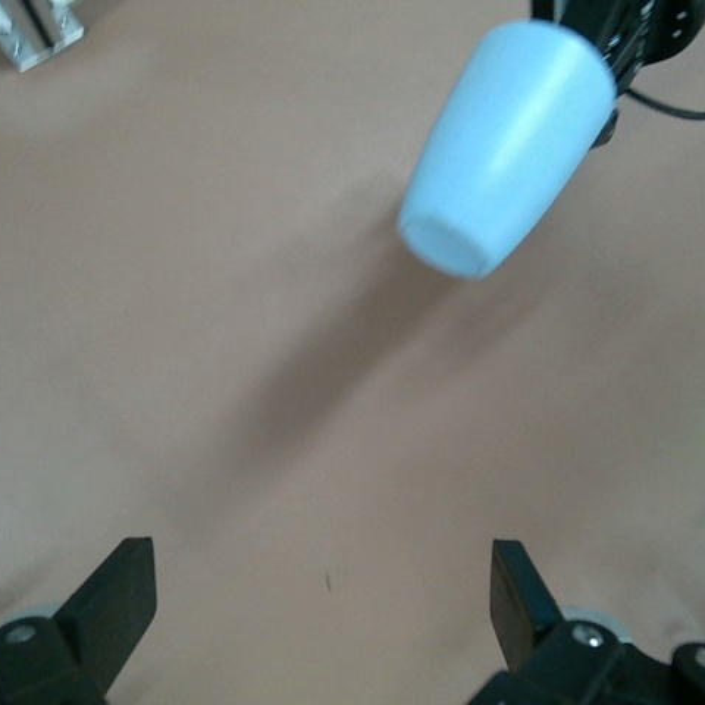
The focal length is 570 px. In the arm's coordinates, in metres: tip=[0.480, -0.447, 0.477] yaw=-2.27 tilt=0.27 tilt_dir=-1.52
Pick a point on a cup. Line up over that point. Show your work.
Cup: pixel (510, 146)
Going straight down, the gripper lands at: (264, 458)
Offset right in the image ~ 0.131 m
Offset up in the image ~ 0.203 m
Image right, in the arm's axes = (cos(yaw), sin(yaw)) = (cos(-2.27), sin(-2.27)) = (-0.644, -0.765)
Image up, in the arm's axes = (-sin(yaw), cos(yaw)) = (0.765, -0.644)
Move = offset right * image right + offset up * image up = 0.131 * (-0.644, -0.765) + 0.203 * (0.765, -0.644) = (0.071, -0.231) m
New position = tip + move = (0.480, -0.447) + (0.071, -0.231) = (0.551, -0.678) m
Length of the move = sqrt(0.071**2 + (-0.231)**2) = 0.242 m
Lined up before moving (within 0.02 m)? 0.242 >= 0.02, so no
